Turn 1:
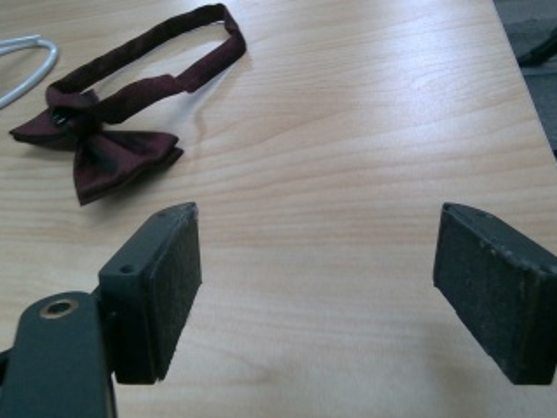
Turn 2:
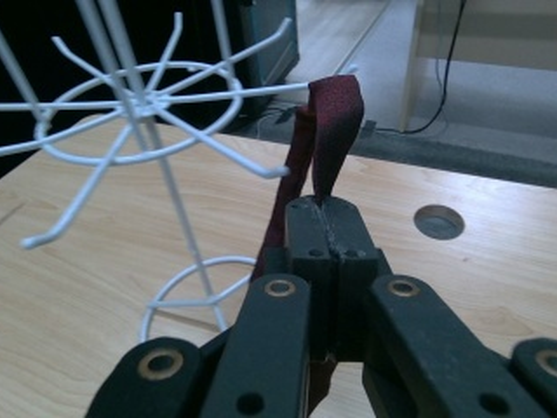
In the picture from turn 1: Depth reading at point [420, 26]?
Approx. 23.2cm.
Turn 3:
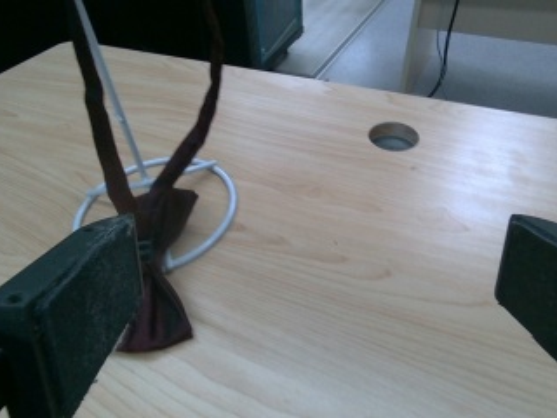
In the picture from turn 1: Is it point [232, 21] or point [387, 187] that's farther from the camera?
Point [232, 21].
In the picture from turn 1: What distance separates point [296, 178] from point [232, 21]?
Approx. 17.1cm.
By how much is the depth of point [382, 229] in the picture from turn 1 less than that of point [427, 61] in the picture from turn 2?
138.2cm.
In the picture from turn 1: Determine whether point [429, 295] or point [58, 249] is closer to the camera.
Point [429, 295].
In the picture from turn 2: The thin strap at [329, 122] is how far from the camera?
Approx. 9.7cm.
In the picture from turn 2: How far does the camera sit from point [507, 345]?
Approx. 28.6cm.
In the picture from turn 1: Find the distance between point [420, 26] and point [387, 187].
Approx. 13.3cm.
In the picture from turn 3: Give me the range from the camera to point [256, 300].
Approx. 25.9cm.
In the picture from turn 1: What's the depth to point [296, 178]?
Approx. 17.6cm.
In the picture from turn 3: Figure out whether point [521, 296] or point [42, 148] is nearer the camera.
Point [521, 296].
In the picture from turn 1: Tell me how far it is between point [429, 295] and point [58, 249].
Approx. 16.7cm.
